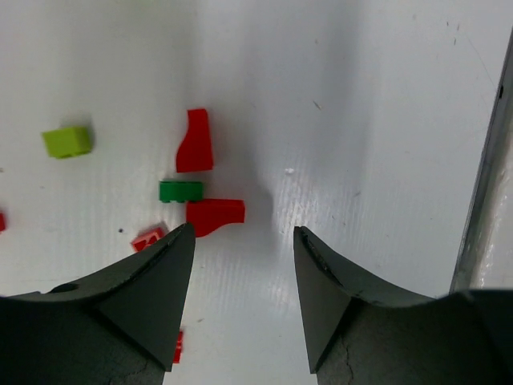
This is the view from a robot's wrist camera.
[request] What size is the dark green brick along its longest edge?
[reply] 2.5 centimetres.
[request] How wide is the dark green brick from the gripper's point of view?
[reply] 1.2 centimetres.
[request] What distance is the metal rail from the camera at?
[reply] 19.9 centimetres.
